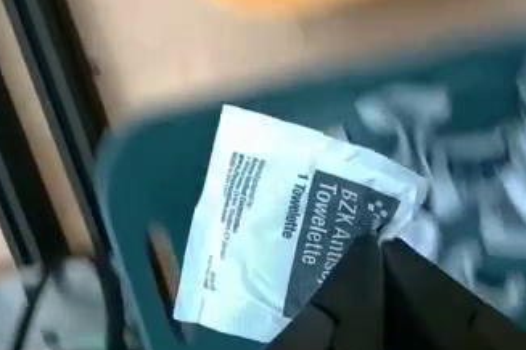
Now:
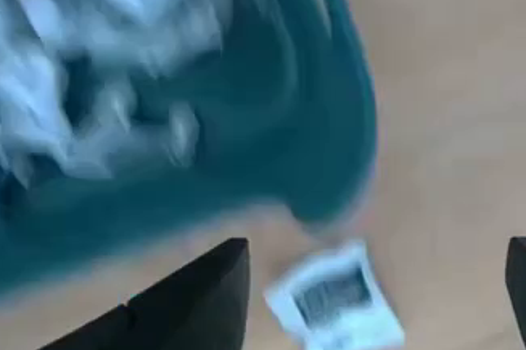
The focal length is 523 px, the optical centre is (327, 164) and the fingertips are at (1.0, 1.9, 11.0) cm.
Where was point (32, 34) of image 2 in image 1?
[428, 208]
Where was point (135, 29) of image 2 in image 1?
out of view
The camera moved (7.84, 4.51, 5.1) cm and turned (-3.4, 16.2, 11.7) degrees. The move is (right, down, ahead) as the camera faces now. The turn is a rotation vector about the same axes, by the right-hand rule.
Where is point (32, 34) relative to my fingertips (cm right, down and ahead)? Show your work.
In image 1: (428, 208)
Lens distortion: small
Without the rotation = (428, 208) rotated by (3.4, -16.2, -11.7) degrees = (283, 170)
Disparity in x = 283 - 32 = 251 px
Pixels from centre = 283 - 327 = -44 px
Depth = (focal length * move right - pixels from centre * move ahead) / disparity = (523 * 7.84 - (-44) * 5.1) / 251 = (4100.32 - (-224.4)) / 251 = 4324.72 / 251 = 17.2 cm
Right of the camera = (x - centre x) * depth / focal length = (32 - 327) * 17.2 / 523 = -9.7 cm
Down from the camera = (y - centre y) * depth / focal length = (34 - 164) * 17.2 / 523 = -4.3 cm
From the fingertips = (right, down, depth) - fingertips = (-9.7, -4.3, 17.2) - (1.0, 1.9, 11.0) = (-10.7, -6.2, 6.2) cm
If I closed now, would that point be between the fingertips? no
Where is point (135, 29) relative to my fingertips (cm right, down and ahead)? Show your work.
In image 1: out of view, so can't triangulate
Estimated depth ~ 15.7 cm
Right of the camera = (x - centre x) * depth / focal length = (135 - 327) * 15.7 / 523 = -5.8 cm
Down from the camera = (y - centre y) * depth / focal length = (29 - 164) * 15.7 / 523 = -4.1 cm
From the fingertips = (right, down, depth) - fingertips = (-5.8, -4.1, 15.7) - (1.0, 1.9, 11.0) = (-6.8, -6.0, 4.7) cm
If I closed now, would that point be between the fingertips? no
